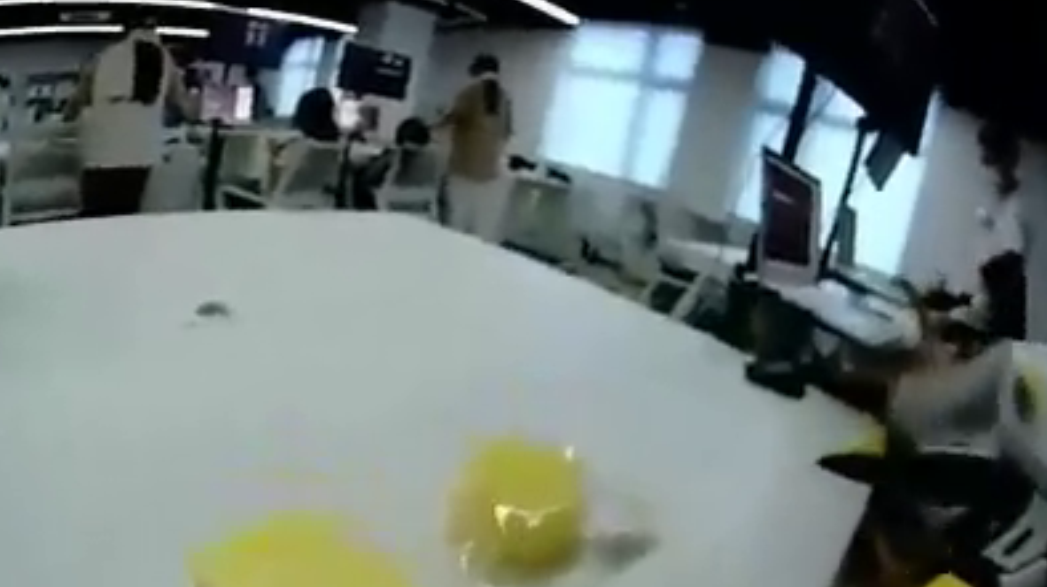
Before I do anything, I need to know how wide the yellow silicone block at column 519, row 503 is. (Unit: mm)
About 78 mm.
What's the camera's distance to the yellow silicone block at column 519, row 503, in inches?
Close to 12.0 in.
